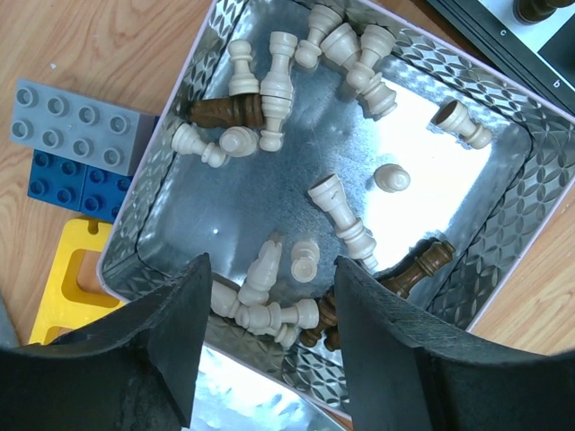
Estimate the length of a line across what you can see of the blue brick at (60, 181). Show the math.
Actual span ≈ 3.1 cm
Endpoints: (31, 173), (82, 188)
Span in the image = √((82 − 31)² + (188 − 173)²) = 53 px
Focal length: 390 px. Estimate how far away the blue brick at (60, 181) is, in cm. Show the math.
Depth = focal length × actual span / span in the image = 390 × 3.1 / 53 = 22.8 cm
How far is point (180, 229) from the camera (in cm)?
23.1
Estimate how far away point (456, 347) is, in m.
0.070
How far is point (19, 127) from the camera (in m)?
0.190
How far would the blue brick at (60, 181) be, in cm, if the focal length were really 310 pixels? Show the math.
Depth = focal length × actual span / span in the image = 310 × 3.1 / 53 = 18.1 cm
